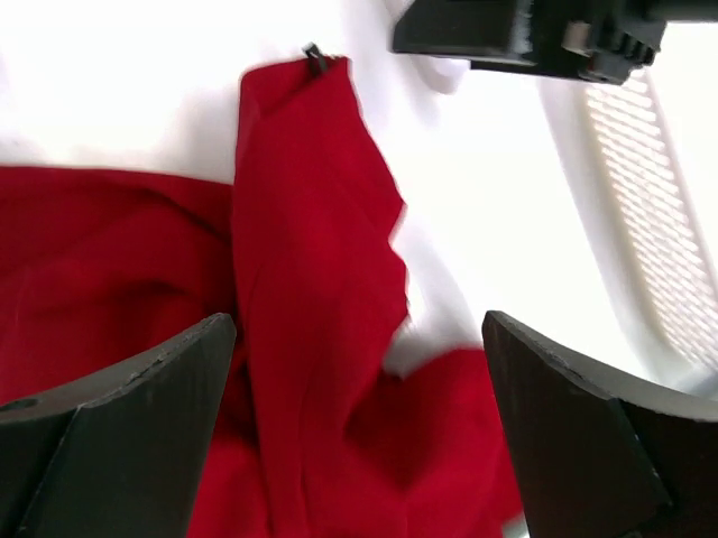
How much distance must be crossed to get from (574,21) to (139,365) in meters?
0.199

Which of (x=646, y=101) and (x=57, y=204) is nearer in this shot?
(x=57, y=204)

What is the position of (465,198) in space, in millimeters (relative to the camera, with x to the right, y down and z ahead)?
(82, -59, 352)

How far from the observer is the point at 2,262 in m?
0.254

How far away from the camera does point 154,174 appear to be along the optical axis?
0.281m

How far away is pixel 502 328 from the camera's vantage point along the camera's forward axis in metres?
0.132

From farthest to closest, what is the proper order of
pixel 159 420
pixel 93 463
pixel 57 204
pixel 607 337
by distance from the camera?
pixel 607 337 → pixel 57 204 → pixel 159 420 → pixel 93 463

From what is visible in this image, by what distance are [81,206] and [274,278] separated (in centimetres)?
13.4

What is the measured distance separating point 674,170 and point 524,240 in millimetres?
116

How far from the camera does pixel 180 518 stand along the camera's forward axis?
10.7cm

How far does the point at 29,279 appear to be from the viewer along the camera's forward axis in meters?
0.250

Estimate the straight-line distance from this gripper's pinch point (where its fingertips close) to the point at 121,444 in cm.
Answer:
8.2

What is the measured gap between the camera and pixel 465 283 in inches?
13.63

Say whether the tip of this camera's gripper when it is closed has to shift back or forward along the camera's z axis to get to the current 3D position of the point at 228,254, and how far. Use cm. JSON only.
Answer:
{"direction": "forward", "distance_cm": 13.9}

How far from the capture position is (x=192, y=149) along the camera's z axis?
0.297 m

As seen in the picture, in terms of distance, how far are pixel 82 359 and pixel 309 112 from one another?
206 millimetres

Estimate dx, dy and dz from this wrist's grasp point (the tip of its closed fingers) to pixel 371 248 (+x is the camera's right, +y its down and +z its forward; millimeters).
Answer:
(8, -34, 137)

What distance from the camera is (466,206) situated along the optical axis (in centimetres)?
35.1

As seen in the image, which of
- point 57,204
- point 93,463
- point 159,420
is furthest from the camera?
point 57,204

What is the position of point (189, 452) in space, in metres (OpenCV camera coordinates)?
(-0.044, 0.046, 0.111)

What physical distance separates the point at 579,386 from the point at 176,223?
0.258 meters

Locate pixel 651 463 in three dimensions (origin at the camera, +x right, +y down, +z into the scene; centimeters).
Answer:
(4.3, 2.8, 6.4)

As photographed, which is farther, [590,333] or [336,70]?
[590,333]

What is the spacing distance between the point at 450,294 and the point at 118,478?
286 mm

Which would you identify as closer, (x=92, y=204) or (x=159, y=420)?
(x=159, y=420)

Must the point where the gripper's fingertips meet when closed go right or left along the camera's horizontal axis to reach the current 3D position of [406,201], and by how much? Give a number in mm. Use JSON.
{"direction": "right", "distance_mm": 35}

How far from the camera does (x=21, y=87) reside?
0.892 feet
